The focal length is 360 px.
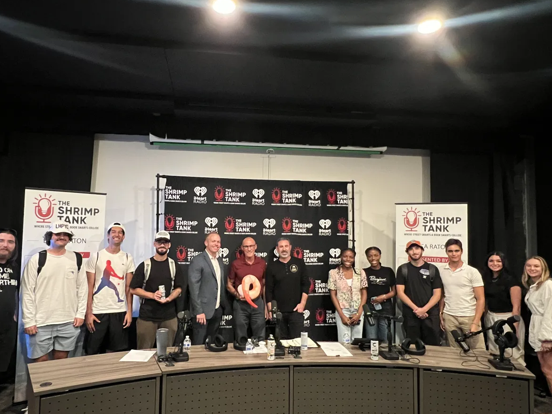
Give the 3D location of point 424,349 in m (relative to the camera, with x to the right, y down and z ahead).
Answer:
(1.19, 1.16, 2.97)

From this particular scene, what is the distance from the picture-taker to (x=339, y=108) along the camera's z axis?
14.8ft

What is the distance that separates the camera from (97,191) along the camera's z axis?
477 cm

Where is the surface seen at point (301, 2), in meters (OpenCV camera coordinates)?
(0.16, -1.42, 2.58)

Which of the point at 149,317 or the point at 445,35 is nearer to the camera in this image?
the point at 445,35

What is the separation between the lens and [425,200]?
5.68 meters

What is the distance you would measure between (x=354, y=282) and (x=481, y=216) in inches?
90.0

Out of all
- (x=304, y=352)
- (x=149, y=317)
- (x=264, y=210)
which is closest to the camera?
(x=304, y=352)

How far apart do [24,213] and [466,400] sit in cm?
447

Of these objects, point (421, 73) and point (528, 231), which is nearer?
point (421, 73)

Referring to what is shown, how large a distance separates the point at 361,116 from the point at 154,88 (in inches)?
97.5

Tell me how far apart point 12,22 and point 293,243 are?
3.68 m

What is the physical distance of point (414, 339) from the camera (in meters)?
3.05

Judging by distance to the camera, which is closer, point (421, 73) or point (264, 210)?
point (421, 73)

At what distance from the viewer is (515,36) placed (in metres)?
3.09

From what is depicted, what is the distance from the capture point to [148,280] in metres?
3.75

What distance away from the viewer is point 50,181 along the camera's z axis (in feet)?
14.1

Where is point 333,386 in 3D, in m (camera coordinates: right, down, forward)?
(0.43, 1.37, 2.73)

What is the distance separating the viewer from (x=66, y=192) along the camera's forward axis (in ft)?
13.0

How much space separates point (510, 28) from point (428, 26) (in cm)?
63

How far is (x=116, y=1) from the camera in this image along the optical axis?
2.50 metres

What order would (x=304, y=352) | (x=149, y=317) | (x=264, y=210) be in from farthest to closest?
(x=264, y=210), (x=149, y=317), (x=304, y=352)

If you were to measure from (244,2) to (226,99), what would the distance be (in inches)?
65.8
